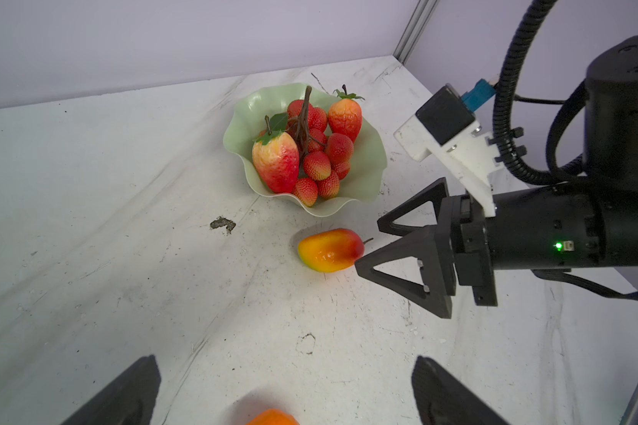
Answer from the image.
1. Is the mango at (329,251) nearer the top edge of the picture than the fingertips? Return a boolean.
True.
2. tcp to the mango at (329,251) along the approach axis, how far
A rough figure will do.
In the pointing direction, the distance still to close between the jaws and the mango at (329,251) is 20 cm.
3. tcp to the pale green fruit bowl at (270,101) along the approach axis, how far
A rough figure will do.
In the pointing direction, the distance still to close between the jaws and the pale green fruit bowl at (270,101) is 37 cm.
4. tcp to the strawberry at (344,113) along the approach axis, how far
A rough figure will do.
In the pointing direction, the distance still to close between the jaws and the strawberry at (344,113) is 32 cm.
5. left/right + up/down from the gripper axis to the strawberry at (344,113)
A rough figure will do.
Aligning the claw with the strawberry at (344,113) in the gripper frame takes 8 cm right and 6 cm up.
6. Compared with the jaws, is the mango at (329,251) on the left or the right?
To line up with the mango at (329,251), the gripper must shift right.
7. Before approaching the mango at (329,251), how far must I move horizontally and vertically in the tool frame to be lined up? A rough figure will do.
In the end effector's frame, pointing the fingers straight at the mango at (329,251) calls for a shift of 5 cm right and 7 cm down.
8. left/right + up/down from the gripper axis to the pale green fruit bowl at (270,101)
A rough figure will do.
In the gripper's frame, pointing the fingers straight at the pale green fruit bowl at (270,101) calls for a shift of 2 cm left and 7 cm up.
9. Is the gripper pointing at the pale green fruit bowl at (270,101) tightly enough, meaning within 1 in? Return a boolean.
False
